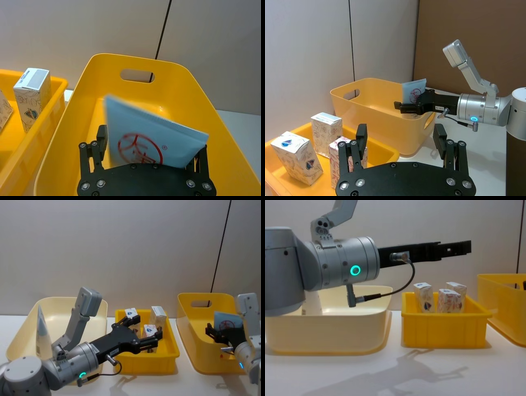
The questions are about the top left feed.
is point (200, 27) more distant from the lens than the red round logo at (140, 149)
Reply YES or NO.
YES
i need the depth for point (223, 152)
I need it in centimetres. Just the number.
20.7
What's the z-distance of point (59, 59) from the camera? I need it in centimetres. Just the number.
36.4
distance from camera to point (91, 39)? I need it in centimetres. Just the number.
33.5
